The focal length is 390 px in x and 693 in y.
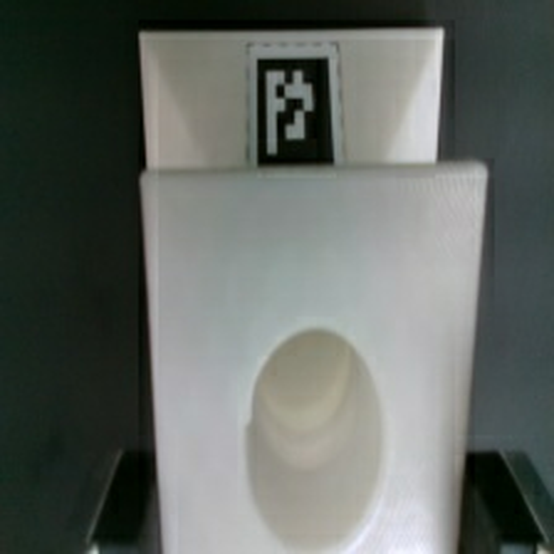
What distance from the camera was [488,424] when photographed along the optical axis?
14.5cm

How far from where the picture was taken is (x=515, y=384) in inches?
5.65

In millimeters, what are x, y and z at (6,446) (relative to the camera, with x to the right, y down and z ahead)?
(-98, 35, 139)

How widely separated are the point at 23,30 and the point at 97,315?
0.178ft

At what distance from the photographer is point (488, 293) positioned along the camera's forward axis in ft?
0.451

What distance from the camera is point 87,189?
12.7cm

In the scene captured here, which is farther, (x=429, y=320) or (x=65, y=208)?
(x=65, y=208)

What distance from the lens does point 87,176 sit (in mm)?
126

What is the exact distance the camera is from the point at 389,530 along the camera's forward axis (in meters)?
0.075

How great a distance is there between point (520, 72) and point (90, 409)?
15.8 cm

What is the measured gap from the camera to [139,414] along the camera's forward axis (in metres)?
0.139

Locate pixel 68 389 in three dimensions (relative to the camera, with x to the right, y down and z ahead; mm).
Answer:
(-74, 23, 137)

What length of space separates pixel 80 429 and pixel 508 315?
0.504 ft

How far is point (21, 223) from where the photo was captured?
0.128m

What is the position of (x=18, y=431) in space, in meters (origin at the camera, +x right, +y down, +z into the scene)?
(-0.093, 0.032, 0.138)

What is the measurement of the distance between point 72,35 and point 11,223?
41 millimetres

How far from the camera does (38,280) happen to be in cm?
13.1

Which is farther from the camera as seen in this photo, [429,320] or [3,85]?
[3,85]

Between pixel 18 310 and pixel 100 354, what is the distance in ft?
0.090

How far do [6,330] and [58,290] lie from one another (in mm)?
20
